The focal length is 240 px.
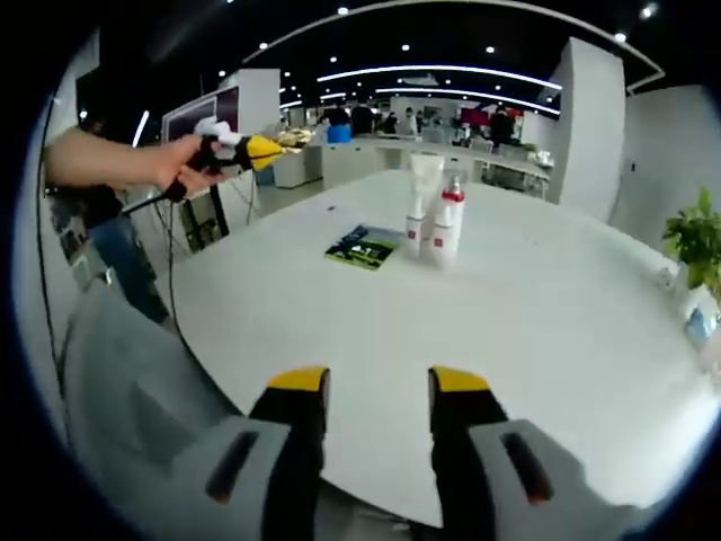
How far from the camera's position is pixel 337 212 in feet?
2.09

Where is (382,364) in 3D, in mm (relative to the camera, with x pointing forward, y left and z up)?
(250, -7, -114)

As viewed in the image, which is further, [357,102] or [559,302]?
[357,102]

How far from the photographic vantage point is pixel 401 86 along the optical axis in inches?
182.57

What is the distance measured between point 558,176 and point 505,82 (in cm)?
365.4

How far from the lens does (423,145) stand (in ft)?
9.10

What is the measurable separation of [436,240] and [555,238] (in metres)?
0.46

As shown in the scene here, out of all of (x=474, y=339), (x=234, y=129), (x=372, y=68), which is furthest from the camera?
(x=372, y=68)

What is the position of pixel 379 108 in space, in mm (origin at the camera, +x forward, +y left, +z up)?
(5030, -70, 3924)

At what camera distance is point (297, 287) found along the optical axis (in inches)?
14.30

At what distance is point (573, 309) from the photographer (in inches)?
12.11

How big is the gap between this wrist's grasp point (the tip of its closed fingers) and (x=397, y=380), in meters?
0.13

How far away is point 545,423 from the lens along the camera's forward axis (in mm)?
162

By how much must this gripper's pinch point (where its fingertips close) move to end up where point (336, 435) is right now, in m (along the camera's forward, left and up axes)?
(0.049, 0.049, -0.106)

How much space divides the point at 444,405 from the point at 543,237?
0.67 meters

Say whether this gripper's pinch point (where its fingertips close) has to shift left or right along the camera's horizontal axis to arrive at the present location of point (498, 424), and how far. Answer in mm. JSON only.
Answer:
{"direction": "right", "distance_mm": 30}

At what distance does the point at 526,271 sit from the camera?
408 mm

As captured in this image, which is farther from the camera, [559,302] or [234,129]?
[234,129]

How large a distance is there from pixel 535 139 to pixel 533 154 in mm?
1287

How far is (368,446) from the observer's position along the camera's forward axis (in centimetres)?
16.8

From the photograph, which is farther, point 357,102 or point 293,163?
point 357,102

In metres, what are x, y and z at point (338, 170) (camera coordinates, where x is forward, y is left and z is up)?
(2.929, 0.500, 1.239)

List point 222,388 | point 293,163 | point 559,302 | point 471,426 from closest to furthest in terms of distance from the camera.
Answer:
point 471,426
point 222,388
point 559,302
point 293,163

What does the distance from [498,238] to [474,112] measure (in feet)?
15.67

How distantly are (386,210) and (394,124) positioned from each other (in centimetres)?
548.5

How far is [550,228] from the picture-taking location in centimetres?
61.1

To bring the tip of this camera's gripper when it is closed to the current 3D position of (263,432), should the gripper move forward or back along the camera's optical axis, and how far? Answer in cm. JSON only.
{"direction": "back", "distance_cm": 7.5}
